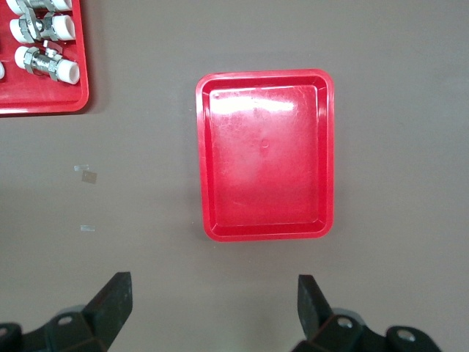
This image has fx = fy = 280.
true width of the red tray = 10.4 inches
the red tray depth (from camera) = 23.1 inches
